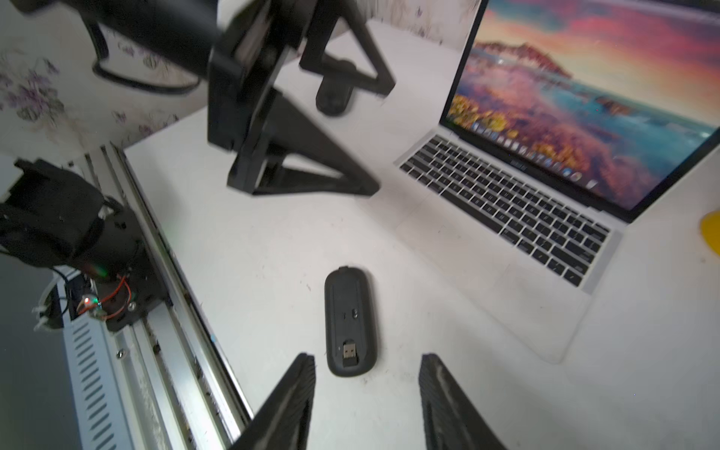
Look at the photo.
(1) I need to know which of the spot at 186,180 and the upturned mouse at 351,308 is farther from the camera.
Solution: the spot at 186,180
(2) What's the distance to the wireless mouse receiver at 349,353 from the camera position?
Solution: 25.9 cm
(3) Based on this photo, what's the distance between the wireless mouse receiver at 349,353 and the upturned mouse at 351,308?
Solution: 4.3 cm
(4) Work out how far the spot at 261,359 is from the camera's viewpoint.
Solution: 28.7 cm
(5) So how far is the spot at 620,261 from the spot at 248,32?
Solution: 43.6 cm
